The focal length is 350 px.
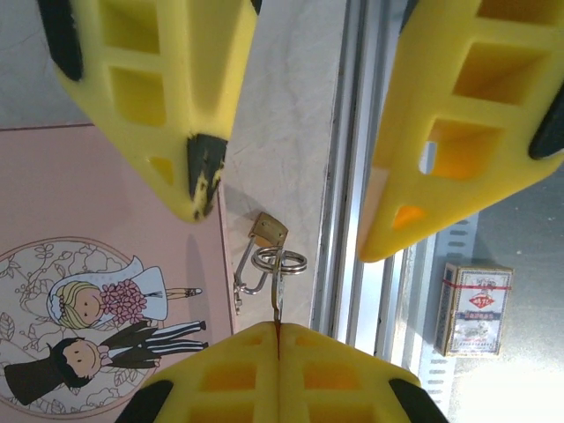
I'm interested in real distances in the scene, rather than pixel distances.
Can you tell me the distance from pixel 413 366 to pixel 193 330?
0.240 meters

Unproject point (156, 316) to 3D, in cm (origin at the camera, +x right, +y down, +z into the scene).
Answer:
(-7.6, 6.6, 21.8)

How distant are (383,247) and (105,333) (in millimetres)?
206

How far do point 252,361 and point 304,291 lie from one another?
0.258m

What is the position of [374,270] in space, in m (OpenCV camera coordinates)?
(0.092, 0.055, 0.329)

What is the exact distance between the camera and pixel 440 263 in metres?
0.336

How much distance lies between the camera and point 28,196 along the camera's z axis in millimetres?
199

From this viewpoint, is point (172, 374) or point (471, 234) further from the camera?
point (471, 234)

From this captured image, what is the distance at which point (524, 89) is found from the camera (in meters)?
0.053

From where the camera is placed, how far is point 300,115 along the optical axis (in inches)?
11.82

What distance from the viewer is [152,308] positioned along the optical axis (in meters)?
0.217

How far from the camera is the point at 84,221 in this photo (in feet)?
0.672

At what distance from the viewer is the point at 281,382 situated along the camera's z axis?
6.2cm

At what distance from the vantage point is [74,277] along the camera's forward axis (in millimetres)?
208

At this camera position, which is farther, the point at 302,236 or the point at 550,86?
the point at 302,236

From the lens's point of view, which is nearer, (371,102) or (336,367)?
(336,367)

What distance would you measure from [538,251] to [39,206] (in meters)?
0.433

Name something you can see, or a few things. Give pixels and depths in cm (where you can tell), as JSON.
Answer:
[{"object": "padlock", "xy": [269, 231], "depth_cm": 28.9}, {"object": "key", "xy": [278, 304]}]
